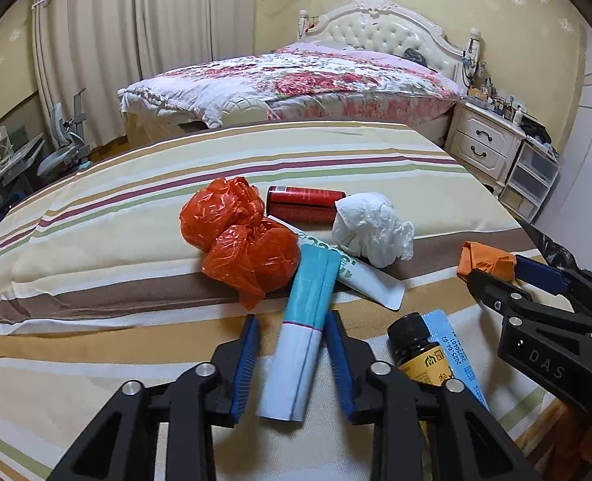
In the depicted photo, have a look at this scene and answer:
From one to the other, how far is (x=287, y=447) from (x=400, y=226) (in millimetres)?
125

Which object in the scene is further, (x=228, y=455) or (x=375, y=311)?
(x=375, y=311)

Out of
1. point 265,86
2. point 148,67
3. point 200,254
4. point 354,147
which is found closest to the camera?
point 200,254

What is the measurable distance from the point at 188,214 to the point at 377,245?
4.11 inches

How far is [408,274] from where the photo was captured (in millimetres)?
147

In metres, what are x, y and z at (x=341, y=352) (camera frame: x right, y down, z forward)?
(0.018, 0.043, 0.089)

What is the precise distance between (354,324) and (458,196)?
18.1cm

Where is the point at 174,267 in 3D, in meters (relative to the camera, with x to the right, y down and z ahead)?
(-0.079, 0.016, 0.150)

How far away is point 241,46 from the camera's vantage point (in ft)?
7.626

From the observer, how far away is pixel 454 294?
0.135m

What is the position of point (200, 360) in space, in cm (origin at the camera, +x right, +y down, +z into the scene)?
(-4.8, 5.9, 10.9)

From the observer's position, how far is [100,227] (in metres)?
0.181

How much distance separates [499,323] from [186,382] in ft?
0.581

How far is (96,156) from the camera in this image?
6.214ft

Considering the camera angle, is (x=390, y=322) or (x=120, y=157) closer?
(x=390, y=322)

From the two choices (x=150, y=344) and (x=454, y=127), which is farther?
(x=454, y=127)

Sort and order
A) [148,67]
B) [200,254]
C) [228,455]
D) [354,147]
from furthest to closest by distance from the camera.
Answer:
[148,67]
[354,147]
[200,254]
[228,455]

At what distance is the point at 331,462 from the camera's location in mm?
75

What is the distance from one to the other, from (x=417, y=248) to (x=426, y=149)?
0.665 feet

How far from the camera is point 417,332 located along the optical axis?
0.102 meters

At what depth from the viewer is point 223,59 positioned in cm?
228.8

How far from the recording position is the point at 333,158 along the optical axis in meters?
0.253

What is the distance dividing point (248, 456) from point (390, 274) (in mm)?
127
